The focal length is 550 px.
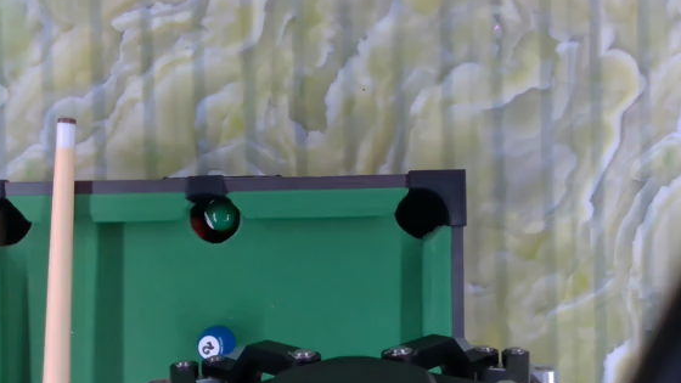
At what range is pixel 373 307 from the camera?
0.380 metres

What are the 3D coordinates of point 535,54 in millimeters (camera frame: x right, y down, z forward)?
(155, -109, 436)

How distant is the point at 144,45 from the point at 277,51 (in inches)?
4.08

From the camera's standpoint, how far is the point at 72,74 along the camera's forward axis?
0.436 meters

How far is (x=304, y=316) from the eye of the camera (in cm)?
38.0

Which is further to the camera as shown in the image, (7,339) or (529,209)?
(529,209)

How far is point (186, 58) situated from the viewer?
0.436m

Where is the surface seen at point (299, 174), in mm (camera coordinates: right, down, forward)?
(-32, -13, 436)

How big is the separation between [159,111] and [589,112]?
1.113 ft

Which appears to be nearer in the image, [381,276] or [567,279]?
[381,276]

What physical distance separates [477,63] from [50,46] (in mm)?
333

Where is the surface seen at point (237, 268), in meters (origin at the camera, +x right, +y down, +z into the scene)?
(-0.071, 0.053, 0.381)

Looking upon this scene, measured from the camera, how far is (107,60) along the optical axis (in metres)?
0.436

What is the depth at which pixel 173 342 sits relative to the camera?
382 millimetres

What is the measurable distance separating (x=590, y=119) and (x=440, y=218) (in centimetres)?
16.5

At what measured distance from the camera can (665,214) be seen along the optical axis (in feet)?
1.427

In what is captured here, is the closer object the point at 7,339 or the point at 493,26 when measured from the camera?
the point at 7,339

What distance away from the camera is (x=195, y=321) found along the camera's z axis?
0.382m

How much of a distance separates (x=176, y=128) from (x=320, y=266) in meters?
0.163

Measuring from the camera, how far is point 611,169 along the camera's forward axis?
0.435 meters

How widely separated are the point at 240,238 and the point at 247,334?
0.067 meters
